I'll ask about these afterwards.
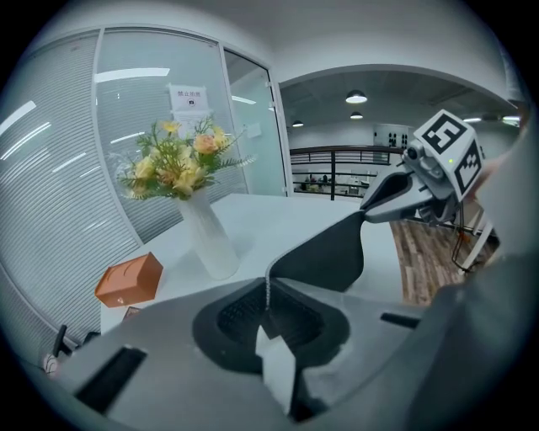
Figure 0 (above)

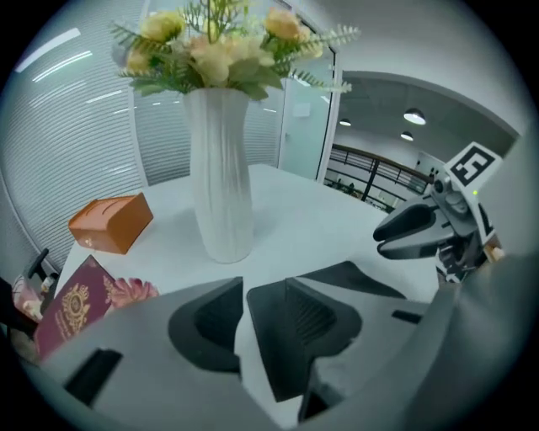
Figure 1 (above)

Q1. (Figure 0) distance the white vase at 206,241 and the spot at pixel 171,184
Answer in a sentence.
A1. The 3D distance between the white vase at 206,241 and the spot at pixel 171,184 comes to 13.6 centimetres.

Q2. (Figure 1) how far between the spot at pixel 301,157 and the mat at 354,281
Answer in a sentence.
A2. The distance of the spot at pixel 301,157 from the mat at 354,281 is about 213.2 centimetres.

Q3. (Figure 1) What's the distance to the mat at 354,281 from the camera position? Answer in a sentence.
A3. The range from the camera to the mat at 354,281 is 18.4 centimetres.

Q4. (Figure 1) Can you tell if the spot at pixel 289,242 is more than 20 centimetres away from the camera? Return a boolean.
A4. True

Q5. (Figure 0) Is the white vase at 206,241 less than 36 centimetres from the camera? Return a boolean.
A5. True

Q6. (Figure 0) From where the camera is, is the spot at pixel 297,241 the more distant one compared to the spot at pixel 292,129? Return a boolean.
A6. False

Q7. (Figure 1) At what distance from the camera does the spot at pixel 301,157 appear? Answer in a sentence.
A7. Seen from the camera, the spot at pixel 301,157 lies at a depth of 197.5 centimetres.

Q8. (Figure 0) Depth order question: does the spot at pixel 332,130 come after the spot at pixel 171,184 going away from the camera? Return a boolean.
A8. True

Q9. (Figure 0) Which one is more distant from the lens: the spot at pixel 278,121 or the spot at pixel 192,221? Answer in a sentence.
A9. Of the spot at pixel 278,121 and the spot at pixel 192,221, the one with the larger depth is the spot at pixel 278,121.

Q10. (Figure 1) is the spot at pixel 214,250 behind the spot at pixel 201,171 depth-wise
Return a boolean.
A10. True

